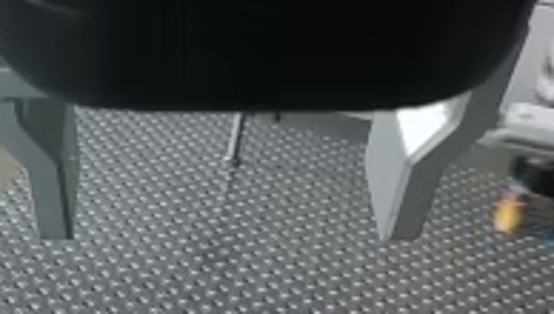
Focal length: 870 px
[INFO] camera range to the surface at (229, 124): 98 cm
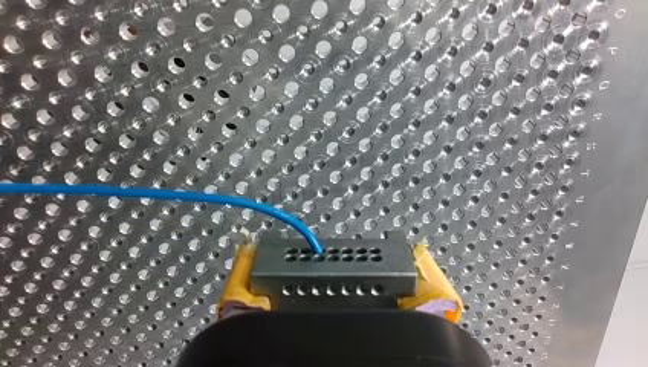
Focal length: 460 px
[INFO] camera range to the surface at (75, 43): 24 cm
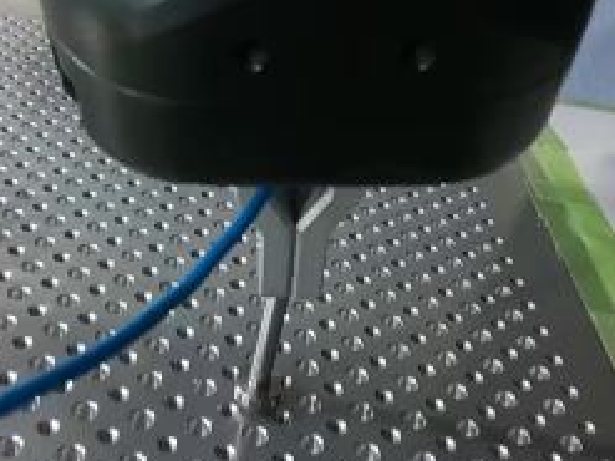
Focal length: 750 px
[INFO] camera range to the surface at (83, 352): 28 cm
